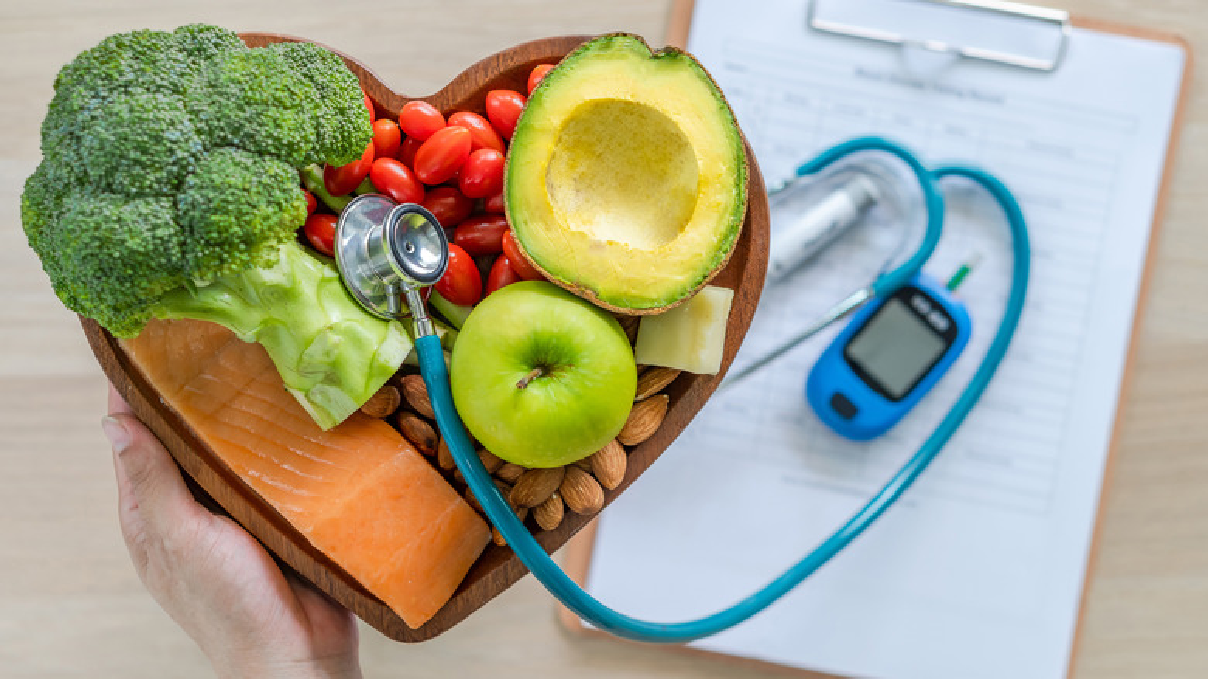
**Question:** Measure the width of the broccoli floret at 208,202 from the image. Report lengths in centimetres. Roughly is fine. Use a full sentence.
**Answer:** The broccoli floret at 208,202 has a width of 13 cm.

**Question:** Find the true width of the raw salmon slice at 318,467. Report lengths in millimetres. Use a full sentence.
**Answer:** The real-world width of the raw salmon slice at 318,467 is close to 53 mm.

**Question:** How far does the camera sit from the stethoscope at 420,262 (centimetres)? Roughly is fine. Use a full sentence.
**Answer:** The stethoscope at 420,262 lies at roughly 46 cm from the camera.

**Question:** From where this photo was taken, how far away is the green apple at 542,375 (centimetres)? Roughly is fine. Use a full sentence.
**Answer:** The range from the camera to the green apple at 542,375 is 46 cm.

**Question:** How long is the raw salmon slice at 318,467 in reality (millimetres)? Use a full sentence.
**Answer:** Physically, the raw salmon slice at 318,467 is about 167 mm in length.

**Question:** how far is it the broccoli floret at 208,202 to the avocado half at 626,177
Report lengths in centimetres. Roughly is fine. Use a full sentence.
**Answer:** The real-world distance between the broccoli floret at 208,202 and the avocado half at 626,177 is approximately 17 cm.

